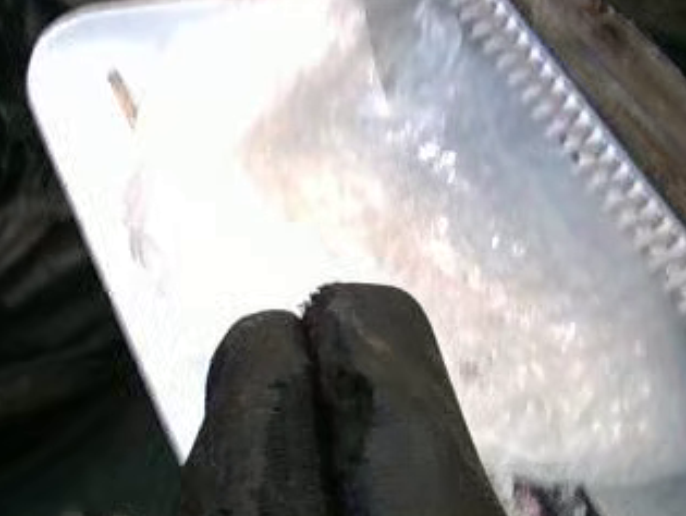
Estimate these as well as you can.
[INFO] closer one (the point at (7, 506), the point at (20, 218)): the point at (20, 218)
[INFO] the point at (441, 473) depth estimate: 2.6 inches
[INFO] the point at (7, 506) → the point at (20, 218) length: 9.3 inches
